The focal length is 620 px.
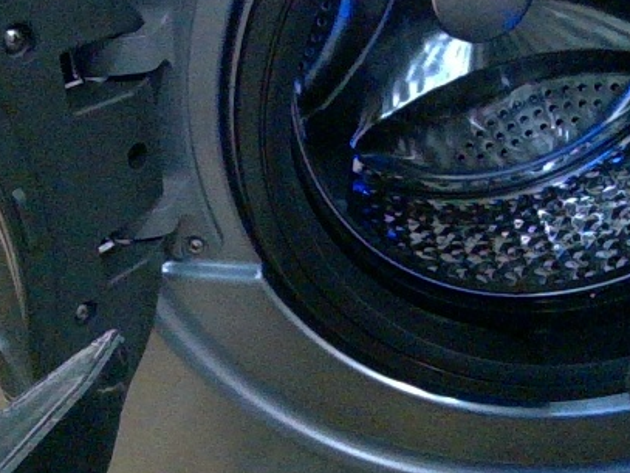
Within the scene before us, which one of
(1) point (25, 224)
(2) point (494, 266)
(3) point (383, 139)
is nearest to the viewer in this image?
(1) point (25, 224)

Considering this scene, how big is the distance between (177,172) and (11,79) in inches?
4.57

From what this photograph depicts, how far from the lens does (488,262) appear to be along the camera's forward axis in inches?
24.83

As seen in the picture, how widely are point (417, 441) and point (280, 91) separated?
0.256 m

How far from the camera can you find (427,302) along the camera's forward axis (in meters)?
0.437

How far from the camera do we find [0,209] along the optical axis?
8.45 inches

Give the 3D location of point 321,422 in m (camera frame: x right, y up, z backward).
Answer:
(0.004, -0.126, -0.415)

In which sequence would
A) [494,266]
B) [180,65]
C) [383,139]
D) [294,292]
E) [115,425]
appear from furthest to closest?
[383,139] > [494,266] > [294,292] > [180,65] > [115,425]

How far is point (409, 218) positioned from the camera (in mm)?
747

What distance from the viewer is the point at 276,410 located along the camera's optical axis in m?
0.405

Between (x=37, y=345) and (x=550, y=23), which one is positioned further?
(x=550, y=23)

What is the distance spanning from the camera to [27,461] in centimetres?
7.0

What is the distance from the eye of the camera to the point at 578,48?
2.391 ft

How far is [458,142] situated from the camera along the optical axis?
30.91 inches

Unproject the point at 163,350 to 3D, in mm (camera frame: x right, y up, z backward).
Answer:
(-93, -70, -379)

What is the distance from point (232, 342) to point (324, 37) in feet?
1.484

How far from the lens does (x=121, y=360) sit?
97 mm

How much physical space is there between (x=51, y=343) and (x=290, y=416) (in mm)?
192

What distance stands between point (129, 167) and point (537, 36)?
0.602 meters

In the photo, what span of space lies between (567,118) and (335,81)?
288mm

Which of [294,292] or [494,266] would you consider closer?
[294,292]

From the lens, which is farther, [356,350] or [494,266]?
[494,266]

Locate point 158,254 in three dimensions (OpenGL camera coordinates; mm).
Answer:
(-80, -9, -317)
